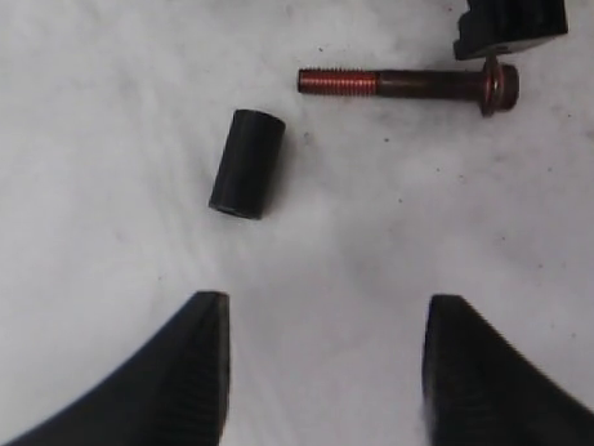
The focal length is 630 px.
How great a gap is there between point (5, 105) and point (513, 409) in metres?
0.193

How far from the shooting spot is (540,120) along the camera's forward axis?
0.721 feet

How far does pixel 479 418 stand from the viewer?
0.294 feet

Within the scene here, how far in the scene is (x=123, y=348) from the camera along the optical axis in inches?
8.29

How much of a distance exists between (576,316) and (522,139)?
0.204 ft

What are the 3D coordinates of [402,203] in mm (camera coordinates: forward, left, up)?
(216, -36, 7)

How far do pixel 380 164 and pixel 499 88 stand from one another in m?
0.046

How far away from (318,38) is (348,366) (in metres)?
0.112

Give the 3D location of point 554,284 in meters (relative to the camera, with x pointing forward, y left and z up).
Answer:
(0.216, -0.087, -0.021)

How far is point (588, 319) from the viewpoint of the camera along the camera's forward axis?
0.706 ft

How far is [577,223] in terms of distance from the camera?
0.714 ft

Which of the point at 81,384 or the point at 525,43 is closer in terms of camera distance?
the point at 525,43

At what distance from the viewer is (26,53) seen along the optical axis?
0.216m

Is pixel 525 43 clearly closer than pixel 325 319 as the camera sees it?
Yes

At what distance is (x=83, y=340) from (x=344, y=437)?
0.291ft

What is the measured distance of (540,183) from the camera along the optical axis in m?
0.218

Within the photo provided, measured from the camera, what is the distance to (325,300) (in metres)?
0.213

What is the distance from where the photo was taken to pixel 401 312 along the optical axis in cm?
21.4

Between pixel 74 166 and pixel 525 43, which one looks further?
pixel 74 166

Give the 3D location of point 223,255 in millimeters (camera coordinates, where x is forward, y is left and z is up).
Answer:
(213, 24, -11)

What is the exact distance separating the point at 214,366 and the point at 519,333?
0.139m
